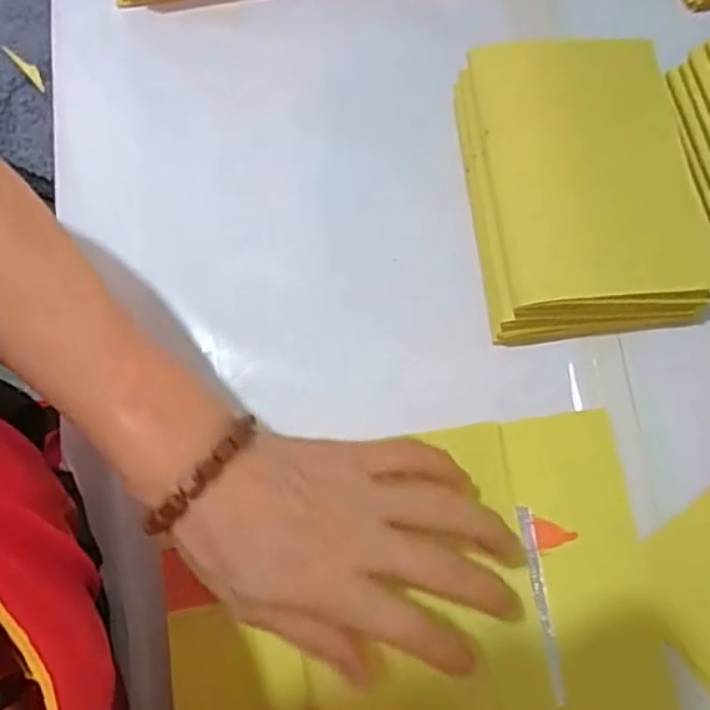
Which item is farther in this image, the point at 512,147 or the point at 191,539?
the point at 512,147

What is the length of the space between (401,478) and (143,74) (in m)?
0.331

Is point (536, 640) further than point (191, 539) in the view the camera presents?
Yes

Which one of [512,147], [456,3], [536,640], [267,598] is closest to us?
[267,598]

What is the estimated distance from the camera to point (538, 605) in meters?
0.357

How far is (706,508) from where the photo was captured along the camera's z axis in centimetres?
40.8

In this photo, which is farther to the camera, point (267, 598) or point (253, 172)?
point (253, 172)

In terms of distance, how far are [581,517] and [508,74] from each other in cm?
24.7

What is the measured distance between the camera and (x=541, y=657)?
0.348 m

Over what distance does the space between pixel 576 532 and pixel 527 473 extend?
36 millimetres

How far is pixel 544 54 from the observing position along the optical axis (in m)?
0.422

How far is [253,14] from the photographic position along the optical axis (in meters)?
0.483

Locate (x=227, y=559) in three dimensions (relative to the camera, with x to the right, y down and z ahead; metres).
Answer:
(-0.050, 0.079, 0.285)

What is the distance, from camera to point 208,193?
1.451 ft

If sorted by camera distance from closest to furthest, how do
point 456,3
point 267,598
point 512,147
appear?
point 267,598 → point 512,147 → point 456,3

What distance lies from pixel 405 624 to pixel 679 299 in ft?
0.771

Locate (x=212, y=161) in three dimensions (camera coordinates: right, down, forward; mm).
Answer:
(-88, -119, 449)

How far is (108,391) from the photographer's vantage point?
284 millimetres

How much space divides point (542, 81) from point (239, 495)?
11.37 inches

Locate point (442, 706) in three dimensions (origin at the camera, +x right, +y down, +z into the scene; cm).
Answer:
(4.0, 16.1, 33.9)

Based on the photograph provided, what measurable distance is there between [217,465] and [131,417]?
3.8cm

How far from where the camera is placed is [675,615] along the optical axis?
0.397 m

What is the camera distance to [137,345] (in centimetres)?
29.0
